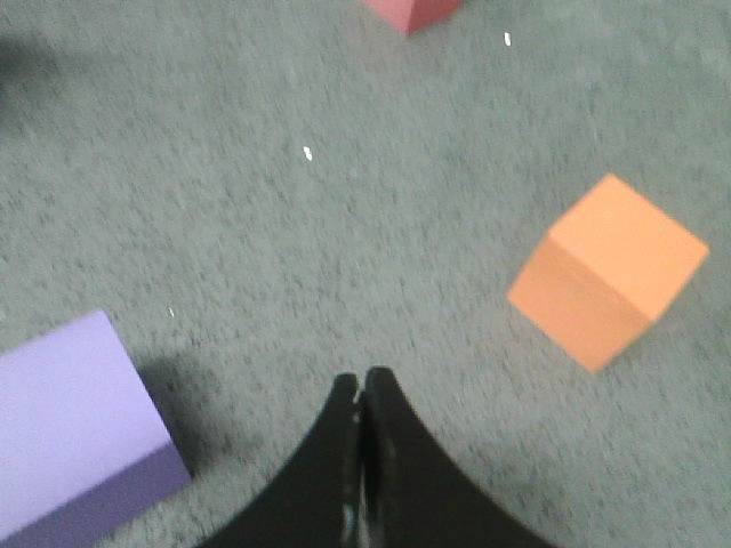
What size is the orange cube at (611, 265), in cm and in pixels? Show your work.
Real span: about 8.5 cm
Edges: (553, 338), (657, 208)
Span in pixels = sqrt((657 - 553)^2 + (338 - 208)^2) = 166 px
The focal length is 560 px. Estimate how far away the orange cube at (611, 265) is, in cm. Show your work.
Depth = focal length * real span / span in pixels = 560 * 8.5 / 166 = 28.7 cm
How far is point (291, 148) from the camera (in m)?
0.357
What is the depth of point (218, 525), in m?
0.238
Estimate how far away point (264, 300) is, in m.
0.297
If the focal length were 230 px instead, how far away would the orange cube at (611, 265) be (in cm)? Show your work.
Depth = focal length * real span / span in pixels = 230 * 8.5 / 166 = 11.8 cm
